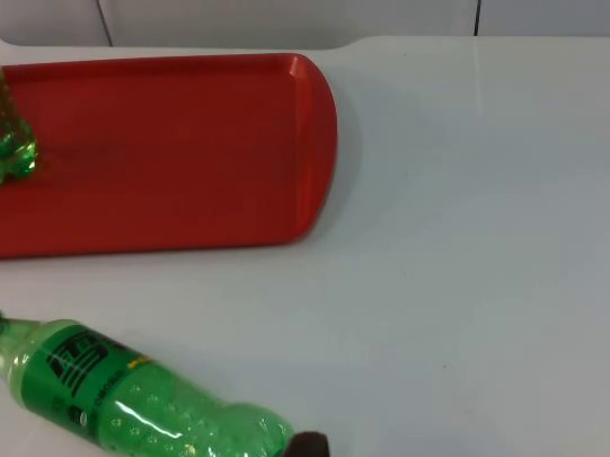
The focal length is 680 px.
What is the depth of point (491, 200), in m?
0.565
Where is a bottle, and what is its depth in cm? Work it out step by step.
Pixel: (69, 372)
Edges: (109, 450), (153, 361)
Size in pixels = √((153 − 109)² + (450 − 361)²) = 99 px
Actual size ≈ 5.5 cm
Depth = focal length × actual size / size in pixels = 680 × 5.5 / 99 = 37.8 cm
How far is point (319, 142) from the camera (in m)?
0.595
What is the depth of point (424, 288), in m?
0.506
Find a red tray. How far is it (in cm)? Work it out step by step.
Pixel: (186, 151)
Edges: (40, 159), (335, 146)
Size in pixels = √((335 − 40)² + (159 − 146)²) = 295 px
Actual size ≈ 26.0 cm
Depth = focal length × actual size / size in pixels = 680 × 26.0 / 295 = 59.9 cm
